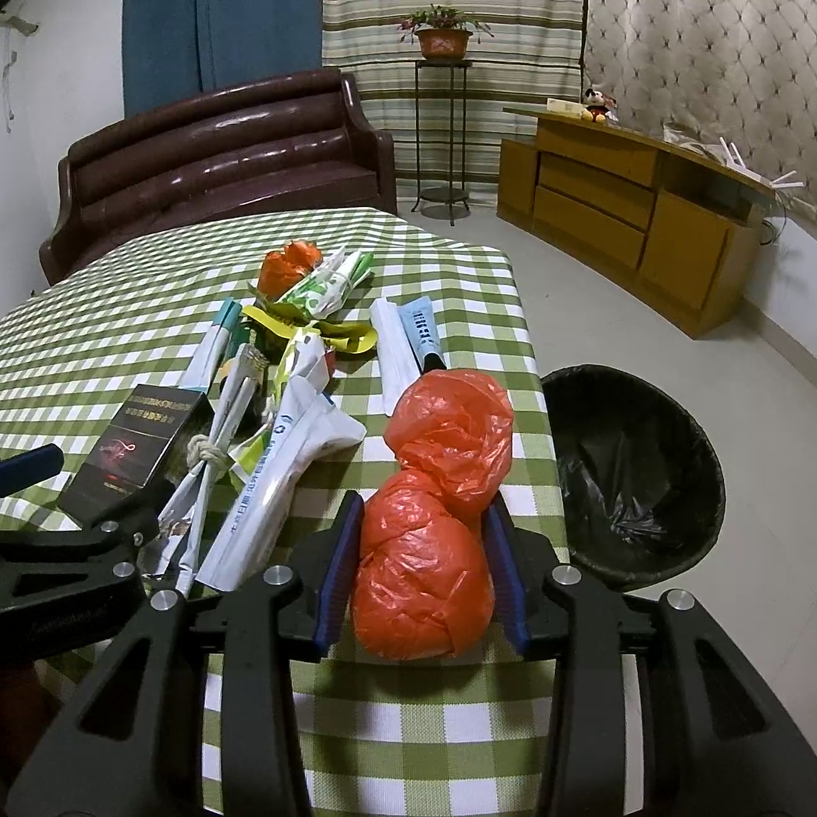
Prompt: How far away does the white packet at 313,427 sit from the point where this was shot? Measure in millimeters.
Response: 146 millimeters.

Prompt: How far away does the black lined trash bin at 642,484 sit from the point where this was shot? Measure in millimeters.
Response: 363 millimeters.

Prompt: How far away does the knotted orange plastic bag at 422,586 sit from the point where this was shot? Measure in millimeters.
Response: 86 millimeters.

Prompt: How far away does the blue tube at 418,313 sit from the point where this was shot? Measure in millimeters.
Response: 225 millimeters.

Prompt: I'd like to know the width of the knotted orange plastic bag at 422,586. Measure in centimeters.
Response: 3.2 centimeters.

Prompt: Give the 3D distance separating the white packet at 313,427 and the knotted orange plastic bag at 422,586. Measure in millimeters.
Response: 82 millimeters.

